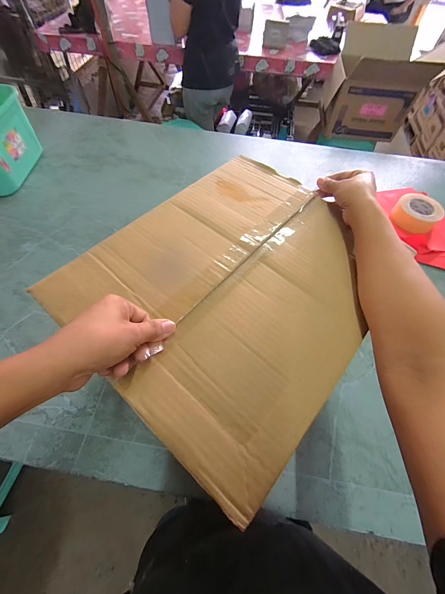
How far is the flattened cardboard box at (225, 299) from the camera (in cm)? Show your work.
Edges: (30, 286), (245, 529)
True size ≈ 42.7 cm
Size in the image = √((245 - 30)² + (529 - 286)²) = 324 px
Focal length ≈ 250 px
Distance = focal length · true size / size in the image = 250 · 42.7 / 324 = 32.9 cm
